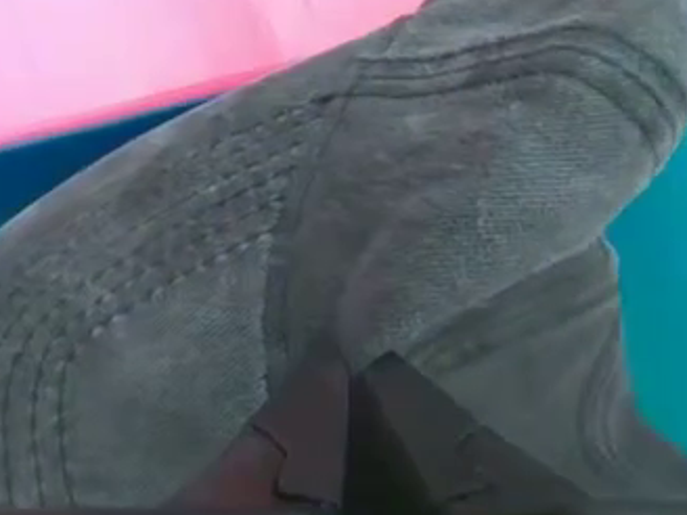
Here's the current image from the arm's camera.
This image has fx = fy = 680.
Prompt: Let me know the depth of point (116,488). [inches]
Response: 5 inches

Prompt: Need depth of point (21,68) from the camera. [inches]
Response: 9 inches

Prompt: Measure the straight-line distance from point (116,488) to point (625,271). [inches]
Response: 8 inches

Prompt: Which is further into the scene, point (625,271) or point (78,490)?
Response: point (625,271)

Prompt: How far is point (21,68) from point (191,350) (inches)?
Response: 6 inches

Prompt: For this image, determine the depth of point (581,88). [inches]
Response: 5 inches

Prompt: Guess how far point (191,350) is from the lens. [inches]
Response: 5 inches

